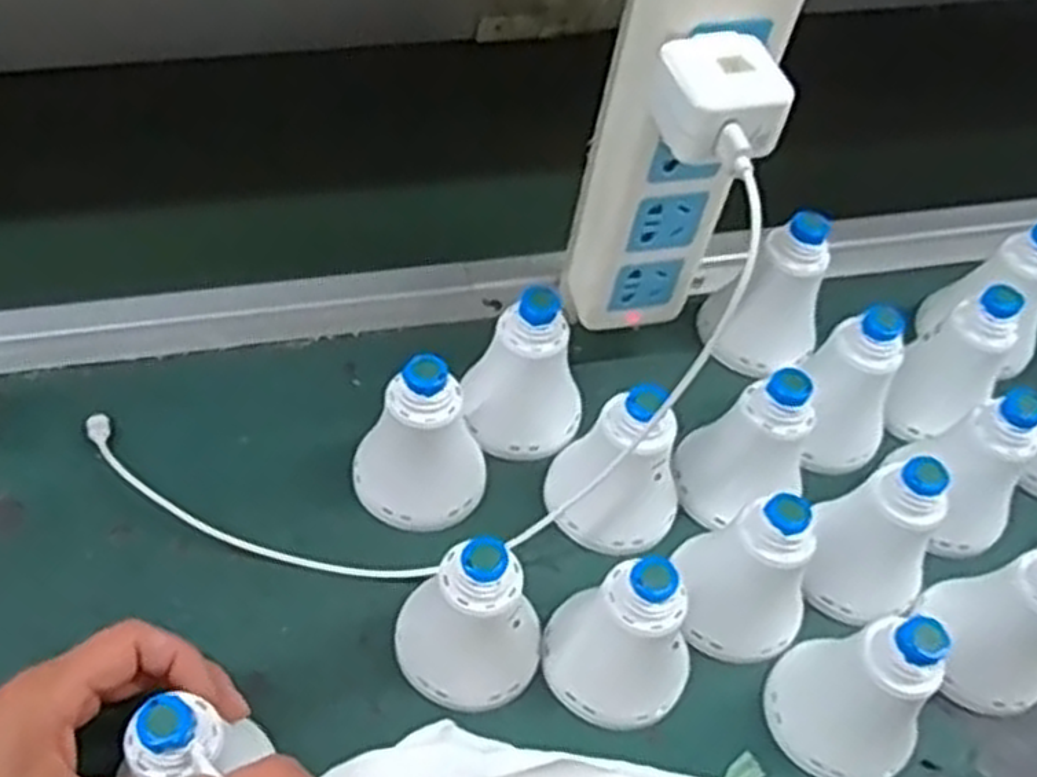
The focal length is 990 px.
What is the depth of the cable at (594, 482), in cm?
40.7
